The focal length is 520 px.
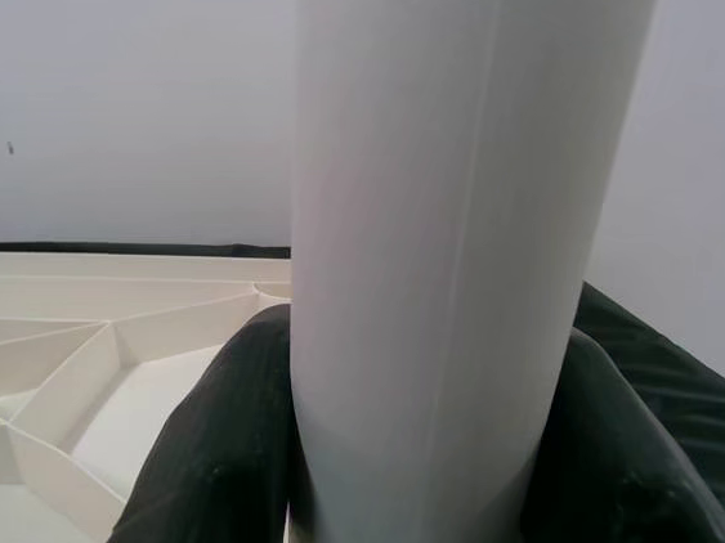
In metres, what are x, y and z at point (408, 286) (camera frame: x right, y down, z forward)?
(0.005, 0.001, 0.054)

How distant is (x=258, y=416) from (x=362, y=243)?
2.3 cm

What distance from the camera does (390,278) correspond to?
5.4cm

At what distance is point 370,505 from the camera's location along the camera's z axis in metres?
0.06

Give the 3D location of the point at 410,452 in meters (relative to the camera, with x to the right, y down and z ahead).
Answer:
(0.005, 0.020, 0.058)

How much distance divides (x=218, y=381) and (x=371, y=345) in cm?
2.0

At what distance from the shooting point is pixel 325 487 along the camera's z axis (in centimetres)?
6.3

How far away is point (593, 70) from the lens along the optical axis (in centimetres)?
5.8

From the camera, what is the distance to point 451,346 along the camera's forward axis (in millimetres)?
55

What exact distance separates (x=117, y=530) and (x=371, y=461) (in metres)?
0.03

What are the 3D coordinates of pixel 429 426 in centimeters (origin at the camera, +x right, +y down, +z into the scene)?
(0.7, 1.7, 5.7)

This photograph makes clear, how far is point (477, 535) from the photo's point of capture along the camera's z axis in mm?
64

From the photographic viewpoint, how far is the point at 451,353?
55 mm

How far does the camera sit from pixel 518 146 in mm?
56

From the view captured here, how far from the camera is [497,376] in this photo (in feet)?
0.19

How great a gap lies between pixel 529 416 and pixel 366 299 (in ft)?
0.08

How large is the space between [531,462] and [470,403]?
1.6cm
